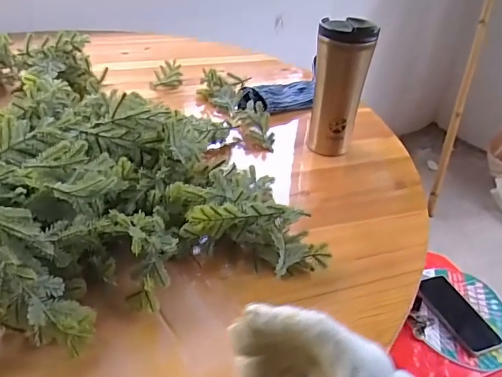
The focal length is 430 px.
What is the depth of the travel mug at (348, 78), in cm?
64.5
